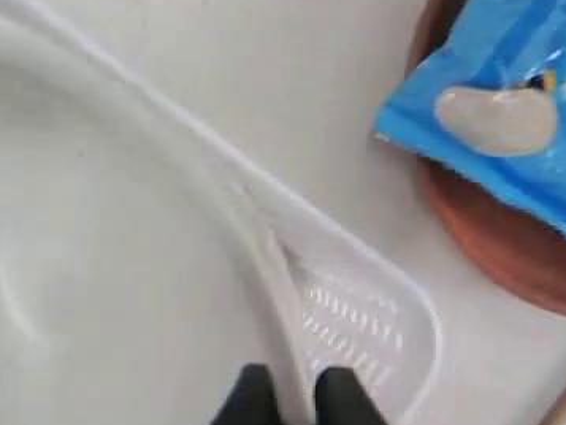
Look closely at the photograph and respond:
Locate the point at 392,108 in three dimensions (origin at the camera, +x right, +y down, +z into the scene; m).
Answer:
(0.032, -0.031, 0.233)

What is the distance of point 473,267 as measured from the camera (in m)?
0.272

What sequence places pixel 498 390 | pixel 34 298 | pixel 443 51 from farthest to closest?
1. pixel 498 390
2. pixel 443 51
3. pixel 34 298

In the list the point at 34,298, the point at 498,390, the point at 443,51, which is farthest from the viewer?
the point at 498,390

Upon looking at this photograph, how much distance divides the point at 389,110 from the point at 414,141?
0.48 inches

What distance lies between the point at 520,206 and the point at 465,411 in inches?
3.26

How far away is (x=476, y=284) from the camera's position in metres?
0.273

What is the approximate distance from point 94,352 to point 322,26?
0.458ft

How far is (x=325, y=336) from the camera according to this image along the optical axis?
265 millimetres

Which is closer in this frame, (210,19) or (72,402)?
(72,402)

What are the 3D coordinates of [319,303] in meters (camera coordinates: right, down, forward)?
(0.012, 0.031, 0.263)

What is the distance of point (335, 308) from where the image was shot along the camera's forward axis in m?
0.265

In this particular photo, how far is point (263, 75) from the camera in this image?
9.87 inches

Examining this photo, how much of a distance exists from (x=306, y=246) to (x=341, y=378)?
0.491 feet

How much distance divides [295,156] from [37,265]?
4.65 inches

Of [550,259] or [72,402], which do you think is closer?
[72,402]

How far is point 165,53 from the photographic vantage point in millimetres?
244

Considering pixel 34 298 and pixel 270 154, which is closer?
pixel 34 298

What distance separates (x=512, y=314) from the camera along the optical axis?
0.278m

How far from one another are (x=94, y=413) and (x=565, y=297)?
0.167 meters

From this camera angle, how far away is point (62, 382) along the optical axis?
0.157 m

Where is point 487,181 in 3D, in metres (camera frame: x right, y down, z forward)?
(0.062, -0.009, 0.237)

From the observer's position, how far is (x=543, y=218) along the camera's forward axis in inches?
9.53
